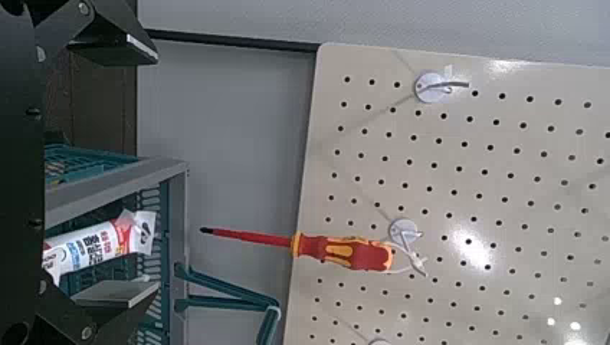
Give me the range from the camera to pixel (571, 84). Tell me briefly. Pixel (571, 84) appears at a camera distance of 33.2 cm.
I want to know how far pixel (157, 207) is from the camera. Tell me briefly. Pixel (157, 207) appears at a camera distance of 34.7 cm.
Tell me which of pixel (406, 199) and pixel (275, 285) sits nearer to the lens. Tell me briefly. Pixel (406, 199) and pixel (275, 285) differ in depth, and the closer of them is pixel (406, 199).
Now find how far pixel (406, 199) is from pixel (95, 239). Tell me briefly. As the crow flies, pixel (95, 239) to pixel (406, 199) is 33.2 cm.
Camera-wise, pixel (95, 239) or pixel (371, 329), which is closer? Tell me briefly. Checking pixel (95, 239) against pixel (371, 329), the one with less depth is pixel (95, 239).
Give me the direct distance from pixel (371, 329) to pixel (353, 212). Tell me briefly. Measured in 3D, the distance from pixel (371, 329) to pixel (353, 212) is 16.7 cm.
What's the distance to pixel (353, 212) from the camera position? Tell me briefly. The z-distance from the camera to pixel (353, 212) is 39.3 cm.
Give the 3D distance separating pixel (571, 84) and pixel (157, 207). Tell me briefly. The actual distance between pixel (571, 84) and pixel (157, 207) is close to 47.0 cm.
